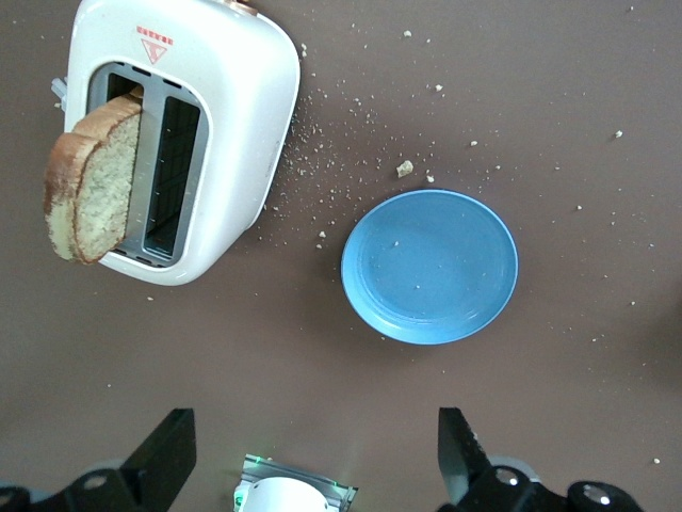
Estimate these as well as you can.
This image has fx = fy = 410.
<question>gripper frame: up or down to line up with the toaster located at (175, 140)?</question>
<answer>up</answer>
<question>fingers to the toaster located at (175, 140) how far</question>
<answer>about 26.0 cm</answer>
